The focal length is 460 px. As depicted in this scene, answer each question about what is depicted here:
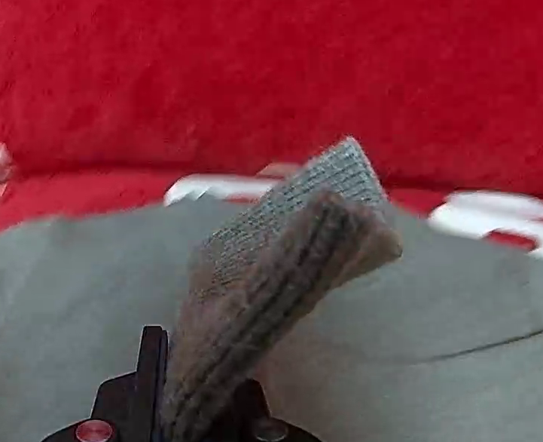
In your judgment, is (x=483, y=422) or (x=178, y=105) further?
(x=178, y=105)

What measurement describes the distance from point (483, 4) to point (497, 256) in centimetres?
15.8

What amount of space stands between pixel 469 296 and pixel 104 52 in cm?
27.8

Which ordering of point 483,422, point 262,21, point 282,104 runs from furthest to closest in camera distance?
point 282,104 > point 262,21 > point 483,422

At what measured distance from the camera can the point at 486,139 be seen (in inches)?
11.67

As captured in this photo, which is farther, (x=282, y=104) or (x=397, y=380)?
(x=282, y=104)

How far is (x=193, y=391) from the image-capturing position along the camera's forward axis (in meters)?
0.081

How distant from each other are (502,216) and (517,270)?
0.210ft

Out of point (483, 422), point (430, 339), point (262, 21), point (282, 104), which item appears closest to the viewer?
point (483, 422)

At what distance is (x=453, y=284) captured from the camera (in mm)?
267

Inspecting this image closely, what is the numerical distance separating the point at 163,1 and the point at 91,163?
155mm

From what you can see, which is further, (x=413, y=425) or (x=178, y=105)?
(x=178, y=105)

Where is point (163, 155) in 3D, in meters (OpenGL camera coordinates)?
(-0.081, 0.050, -0.343)

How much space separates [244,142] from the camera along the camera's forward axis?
325mm

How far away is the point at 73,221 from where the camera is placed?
304 mm

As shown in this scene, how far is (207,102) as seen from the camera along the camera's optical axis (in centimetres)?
30.0

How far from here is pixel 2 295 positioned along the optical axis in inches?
9.83

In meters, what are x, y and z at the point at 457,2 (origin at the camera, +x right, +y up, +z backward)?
(0.118, 0.128, -0.243)

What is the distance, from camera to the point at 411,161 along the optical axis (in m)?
0.321

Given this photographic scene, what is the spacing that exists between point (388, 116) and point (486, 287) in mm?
125

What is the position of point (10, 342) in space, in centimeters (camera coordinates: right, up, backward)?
(-14.2, -6.8, -22.2)

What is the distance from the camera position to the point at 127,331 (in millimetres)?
238

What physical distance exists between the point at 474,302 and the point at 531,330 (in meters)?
0.040
